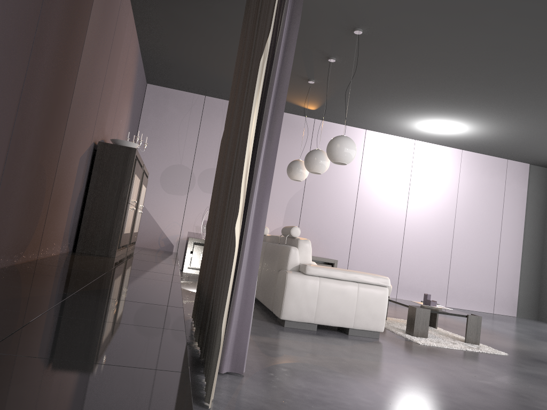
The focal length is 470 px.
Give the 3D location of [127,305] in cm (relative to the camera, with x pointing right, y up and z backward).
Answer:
(-64, -55, -208)

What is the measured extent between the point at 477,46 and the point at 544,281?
6.21 m

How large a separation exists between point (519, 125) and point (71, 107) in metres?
6.42

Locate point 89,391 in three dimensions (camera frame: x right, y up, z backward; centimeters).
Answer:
(-39, -44, -100)

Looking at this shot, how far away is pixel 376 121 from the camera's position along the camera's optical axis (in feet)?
26.7

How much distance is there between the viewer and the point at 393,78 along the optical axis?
611 centimetres

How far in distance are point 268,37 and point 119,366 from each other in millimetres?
1438

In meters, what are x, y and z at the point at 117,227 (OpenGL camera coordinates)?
(-1.49, -0.44, -4.53)

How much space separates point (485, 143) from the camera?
27.8ft

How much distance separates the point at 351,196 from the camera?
28.2 ft

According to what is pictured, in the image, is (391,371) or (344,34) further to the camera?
(344,34)

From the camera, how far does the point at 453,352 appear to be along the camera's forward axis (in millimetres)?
4001

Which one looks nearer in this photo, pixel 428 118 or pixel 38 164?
pixel 38 164

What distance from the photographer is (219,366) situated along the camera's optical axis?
230cm

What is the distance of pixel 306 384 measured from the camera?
236cm

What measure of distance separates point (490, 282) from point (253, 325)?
6.81 m

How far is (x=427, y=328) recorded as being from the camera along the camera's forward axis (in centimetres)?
445

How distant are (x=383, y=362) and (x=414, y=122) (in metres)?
5.43

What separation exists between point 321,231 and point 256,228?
613cm

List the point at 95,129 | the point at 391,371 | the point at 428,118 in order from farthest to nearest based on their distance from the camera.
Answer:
the point at 428,118 > the point at 95,129 > the point at 391,371

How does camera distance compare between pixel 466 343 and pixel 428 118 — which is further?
pixel 428 118

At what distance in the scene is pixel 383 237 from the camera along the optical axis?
864 centimetres

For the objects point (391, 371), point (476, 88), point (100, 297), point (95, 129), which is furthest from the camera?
point (476, 88)
